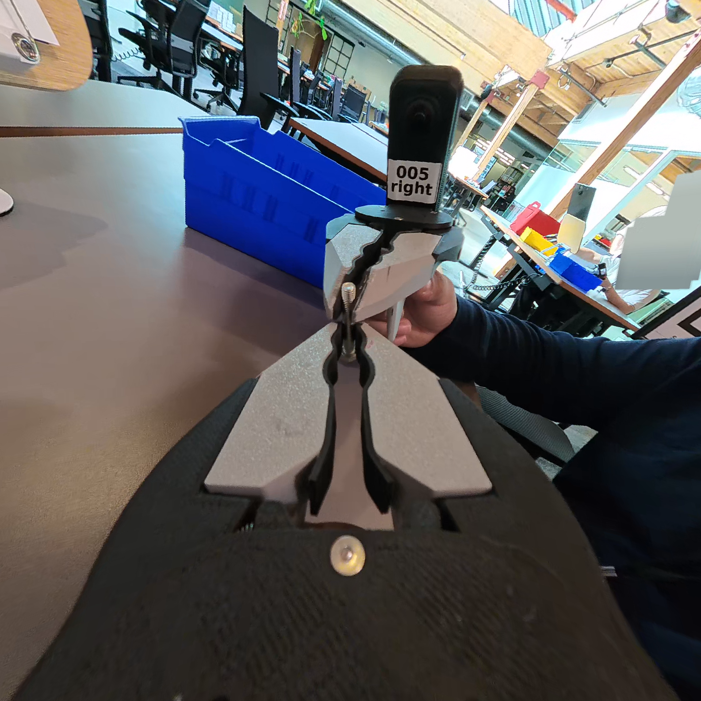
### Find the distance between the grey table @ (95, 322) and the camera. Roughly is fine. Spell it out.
two hundred three millimetres

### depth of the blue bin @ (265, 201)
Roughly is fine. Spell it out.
three hundred one millimetres

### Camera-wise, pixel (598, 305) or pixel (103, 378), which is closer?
pixel (103, 378)

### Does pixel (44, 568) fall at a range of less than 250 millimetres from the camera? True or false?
true

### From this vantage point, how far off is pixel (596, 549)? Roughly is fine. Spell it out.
two hundred eighty-six millimetres

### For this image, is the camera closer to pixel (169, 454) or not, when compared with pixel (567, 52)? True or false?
true

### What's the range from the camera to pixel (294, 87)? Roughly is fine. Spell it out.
two thousand three hundred forty-two millimetres

